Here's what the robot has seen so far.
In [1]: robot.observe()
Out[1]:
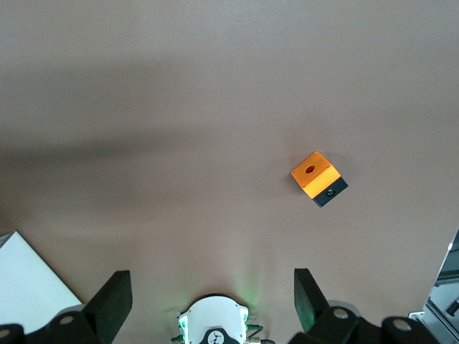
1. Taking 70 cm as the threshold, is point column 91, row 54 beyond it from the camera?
no
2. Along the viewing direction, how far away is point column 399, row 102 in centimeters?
56.0
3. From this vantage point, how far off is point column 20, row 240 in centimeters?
56.8
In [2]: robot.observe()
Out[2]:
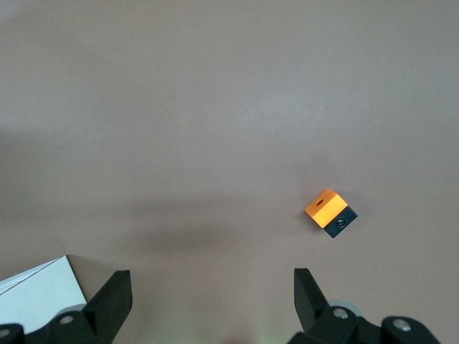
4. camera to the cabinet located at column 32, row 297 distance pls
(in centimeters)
53.7
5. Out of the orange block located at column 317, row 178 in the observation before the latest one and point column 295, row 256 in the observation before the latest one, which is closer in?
orange block located at column 317, row 178 in the observation before the latest one
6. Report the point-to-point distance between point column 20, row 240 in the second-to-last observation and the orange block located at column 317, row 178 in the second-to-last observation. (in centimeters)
61.4
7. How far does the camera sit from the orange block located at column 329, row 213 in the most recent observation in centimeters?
57.1
